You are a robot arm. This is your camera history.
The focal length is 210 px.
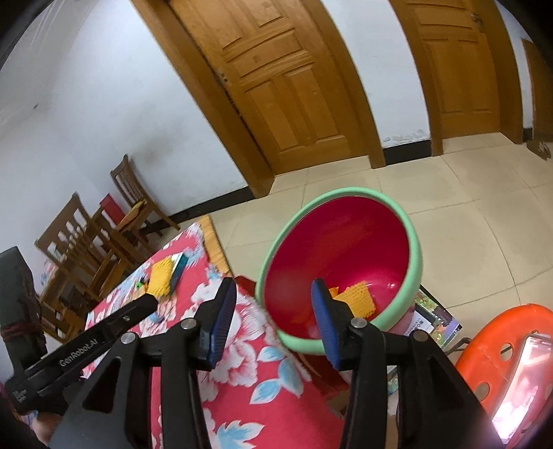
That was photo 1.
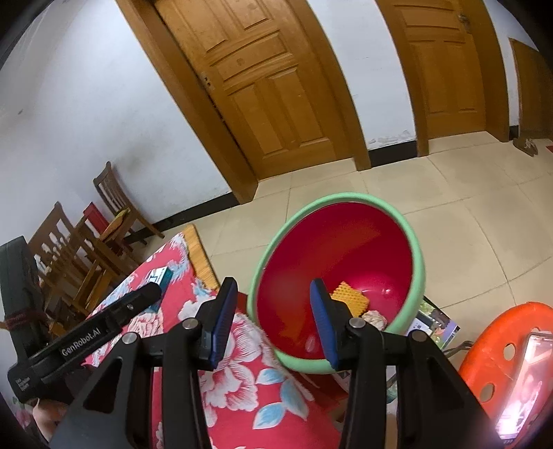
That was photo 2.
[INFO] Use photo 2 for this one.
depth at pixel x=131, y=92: 102.1 cm
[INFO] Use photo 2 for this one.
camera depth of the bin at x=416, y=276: 17.7 cm
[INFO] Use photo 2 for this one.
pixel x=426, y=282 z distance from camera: 63.8 cm
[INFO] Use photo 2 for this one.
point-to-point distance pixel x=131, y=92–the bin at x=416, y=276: 176.0 cm
